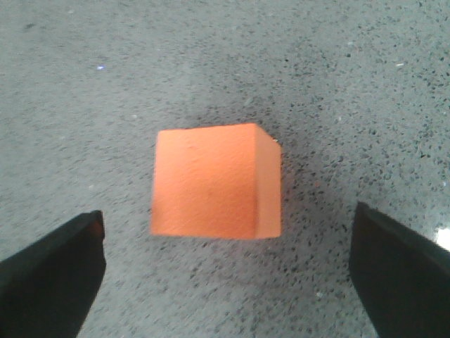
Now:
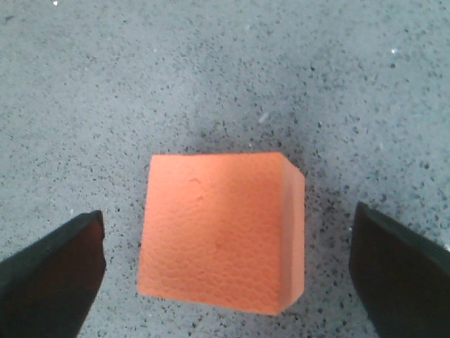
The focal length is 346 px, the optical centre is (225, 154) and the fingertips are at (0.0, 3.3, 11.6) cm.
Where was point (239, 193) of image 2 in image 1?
[224, 155]
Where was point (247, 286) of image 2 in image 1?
[230, 220]
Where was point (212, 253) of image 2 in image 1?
[205, 199]
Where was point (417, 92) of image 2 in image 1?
[367, 75]
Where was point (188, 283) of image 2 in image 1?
[188, 222]
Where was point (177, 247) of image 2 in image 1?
[179, 197]
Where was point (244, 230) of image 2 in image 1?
[228, 181]
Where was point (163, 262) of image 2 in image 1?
[169, 209]
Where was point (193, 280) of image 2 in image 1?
[192, 220]
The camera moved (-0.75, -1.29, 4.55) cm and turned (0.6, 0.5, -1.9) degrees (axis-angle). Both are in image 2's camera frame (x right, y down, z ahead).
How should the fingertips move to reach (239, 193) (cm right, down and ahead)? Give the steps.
Match in image 1: (224, 155)
Lens distortion: small
Corrected for the turn = (224, 155) rotated by (-0.6, -0.5, 1.9) degrees = (221, 159)
Shift in y = 159 − 193 = -34 px
Pixels from centre = 159 − 154 = 5 px
Depth = (focal length × move down − pixels from centre × move ahead) / shift = (346 × (-1.29) − 5 × 4.55) / (-34) = (-446.34 − 22.75) / (-34) = -469.09 / (-34) = 13.8 cm
Right of the camera = (x − centre x) × depth / focal length = (239 − 225) × 13.8 / 346 = 0.6 cm
Down from the camera = (y − centre y) × depth / focal length = (193 − 154) × 13.8 / 346 = 1.6 cm
Offset = (right, down, depth) − fingertips = (0.6, 1.6, 13.8) − (0.0, 3.3, 11.6) = (0.6, -1.7, 2.2) cm
Between the fingers? no
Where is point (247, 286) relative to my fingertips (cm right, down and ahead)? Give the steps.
Match in image 1: (230, 220)
Lens distortion: small
Corrected for the turn = (230, 220) rotated by (-0.6, -0.5, 1.9) degrees = (225, 224)
Shift in y = 224 − 286 = -62 px
Pixels from centre = 224 − 154 = 70 px
Depth = (focal length × move down − pixels from centre × move ahead) / shift = (346 × (-1.29) − 70 × 4.55) / (-62) = (-446.34 − 318.5) / (-62) = -764.84 / (-62) = 12.3 cm
Right of the camera = (x − centre x) × depth / focal length = (247 − 225) × 12.3 / 346 = 0.8 cm
Down from the camera = (y − centre y) × depth / focal length = (286 − 154) × 12.3 / 346 = 4.7 cm
Offset = (right, down, depth) − fingertips = (0.8, 4.7, 12.3) − (0.0, 3.3, 11.6) = (0.8, 1.4, 0.7) cm
Between the fingers? maybe
